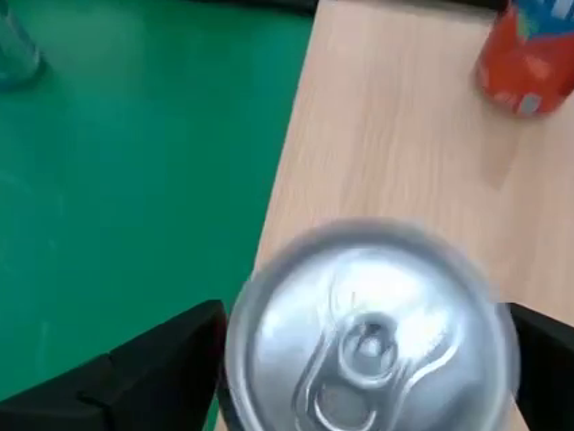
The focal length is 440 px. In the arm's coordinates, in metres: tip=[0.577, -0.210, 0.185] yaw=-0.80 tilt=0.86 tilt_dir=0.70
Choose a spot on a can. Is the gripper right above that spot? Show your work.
Can: at (368, 384)
Going straight down, the gripper lands at: (364, 320)
Error right in the image ≈ -0.003 m
Error up in the image ≈ -0.019 m
Image right, in the arm's axes = (cos(yaw), sin(yaw)) = (cos(-0.80), sin(-0.80)) = (0.697, -0.717)
Image up, in the arm's axes = (-sin(yaw), cos(yaw)) = (0.717, 0.697)
Move = error right × image right + error up × image up = -0.003 × (0.697, -0.717) + (-0.019) × (0.717, 0.697) = (-0.016, -0.011) m
New position = tip + move = (0.577, -0.210) + (-0.016, -0.011) = (0.561, -0.221) m
Length of the move = √((-0.016)² + (-0.011)²) = 0.019 m
Lined up (within 0.02 m)? 0.019 < 0.02, so yes
